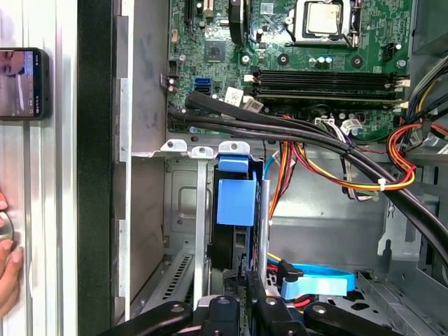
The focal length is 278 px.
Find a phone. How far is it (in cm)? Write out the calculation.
Location: (24, 83)
Endpoints: (25, 48), (25, 119)
Apparent size = 119 − 48 = 71 px
Real size ≈ 7.8 cm
Distance from the camera = focal length × real size ÷ apparent size = 278 × 7.8 ÷ 71 = 30.5 cm
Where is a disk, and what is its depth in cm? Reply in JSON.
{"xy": [234, 199], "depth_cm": 15.7}
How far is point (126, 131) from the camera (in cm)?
14.7
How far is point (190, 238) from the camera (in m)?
0.32
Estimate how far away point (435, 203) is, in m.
0.29
